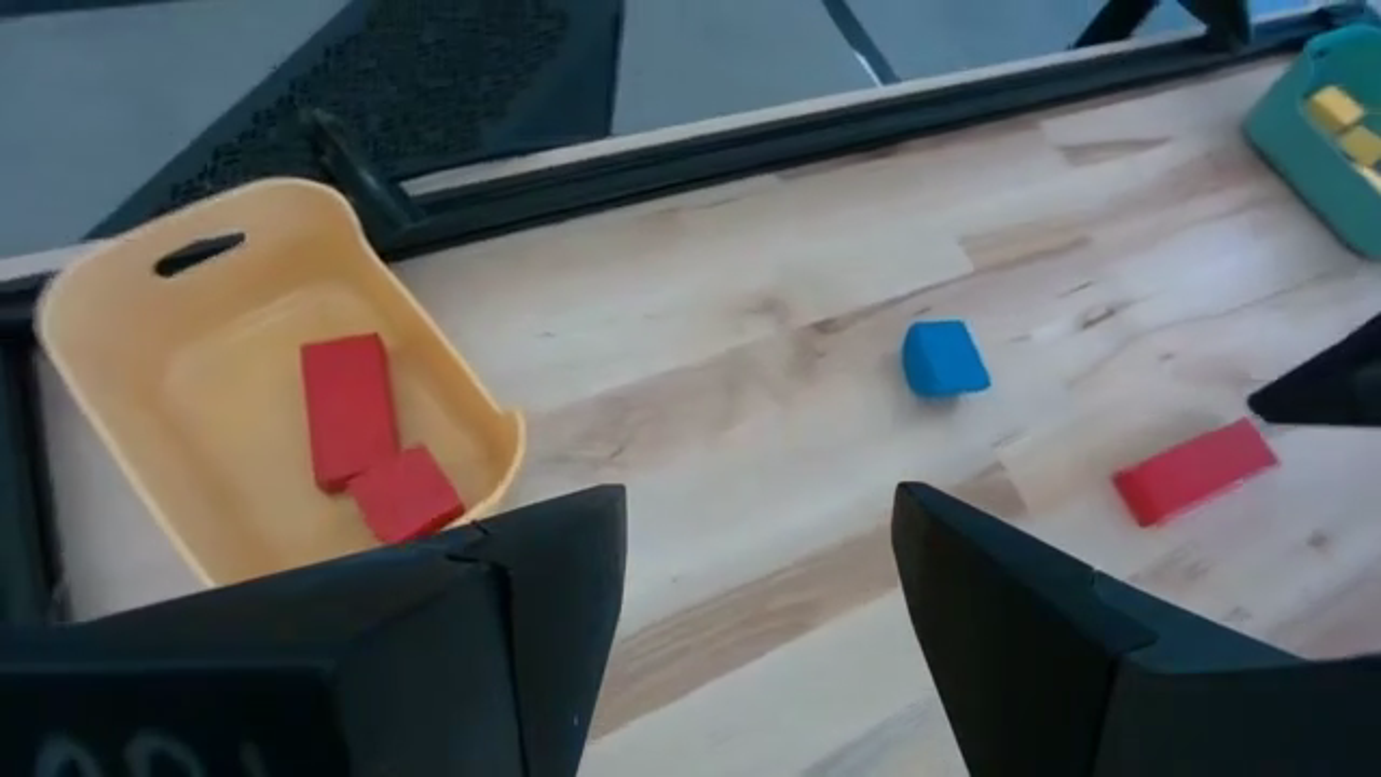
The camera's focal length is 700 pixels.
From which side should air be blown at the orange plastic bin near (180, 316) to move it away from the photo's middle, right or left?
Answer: right
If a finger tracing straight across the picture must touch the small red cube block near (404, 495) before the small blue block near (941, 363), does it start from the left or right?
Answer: left
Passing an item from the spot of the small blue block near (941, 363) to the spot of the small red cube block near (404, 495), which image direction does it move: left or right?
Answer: left
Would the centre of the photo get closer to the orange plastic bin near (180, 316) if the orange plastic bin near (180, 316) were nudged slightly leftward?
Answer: no
